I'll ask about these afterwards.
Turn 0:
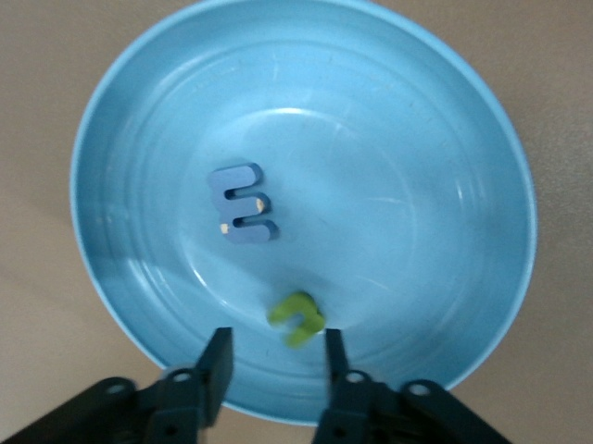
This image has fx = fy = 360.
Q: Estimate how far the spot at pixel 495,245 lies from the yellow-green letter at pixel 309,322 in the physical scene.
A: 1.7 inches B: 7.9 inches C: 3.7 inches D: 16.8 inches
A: C
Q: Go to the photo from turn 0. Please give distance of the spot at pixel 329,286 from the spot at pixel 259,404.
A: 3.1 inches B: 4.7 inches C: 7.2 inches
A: A
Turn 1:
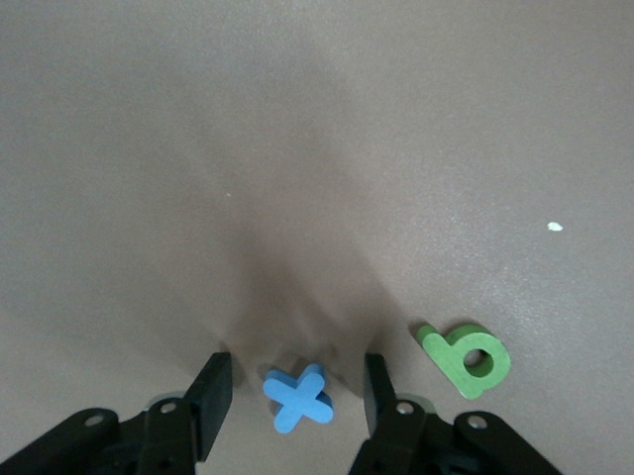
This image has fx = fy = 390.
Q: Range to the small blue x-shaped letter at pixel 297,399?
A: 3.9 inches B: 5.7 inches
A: B
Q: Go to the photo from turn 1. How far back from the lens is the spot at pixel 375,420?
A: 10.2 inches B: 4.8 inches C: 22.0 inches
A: B
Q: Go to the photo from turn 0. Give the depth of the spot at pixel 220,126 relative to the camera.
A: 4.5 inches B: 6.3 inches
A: B
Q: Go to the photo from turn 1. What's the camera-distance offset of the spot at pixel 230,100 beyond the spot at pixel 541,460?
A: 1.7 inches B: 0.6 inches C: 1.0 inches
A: A
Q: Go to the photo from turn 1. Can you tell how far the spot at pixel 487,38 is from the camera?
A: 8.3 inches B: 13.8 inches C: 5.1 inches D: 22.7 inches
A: C
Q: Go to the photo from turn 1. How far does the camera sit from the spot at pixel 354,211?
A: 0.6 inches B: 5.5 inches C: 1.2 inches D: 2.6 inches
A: B
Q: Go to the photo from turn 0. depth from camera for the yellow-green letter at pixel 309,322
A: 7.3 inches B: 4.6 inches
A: A
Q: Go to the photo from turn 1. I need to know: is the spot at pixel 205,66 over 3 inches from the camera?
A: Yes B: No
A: A
